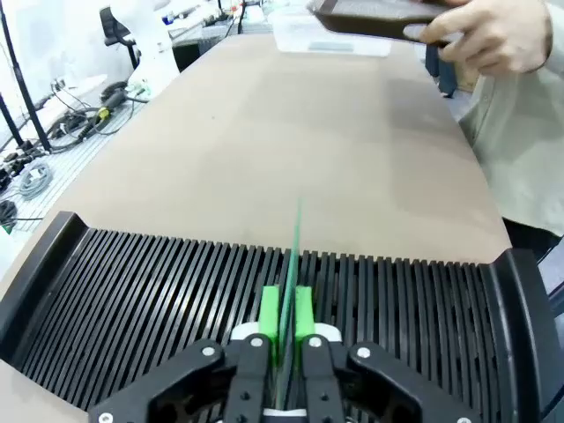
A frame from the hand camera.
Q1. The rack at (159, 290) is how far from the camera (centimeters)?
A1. 25.3 centimeters.

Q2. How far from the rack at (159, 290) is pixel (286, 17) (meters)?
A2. 0.684 meters.

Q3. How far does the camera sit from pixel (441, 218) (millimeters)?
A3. 312 millimeters.

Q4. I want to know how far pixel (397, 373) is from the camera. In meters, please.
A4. 0.085 meters.

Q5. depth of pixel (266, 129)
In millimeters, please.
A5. 465 millimeters.

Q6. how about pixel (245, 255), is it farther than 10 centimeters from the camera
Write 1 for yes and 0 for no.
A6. 1

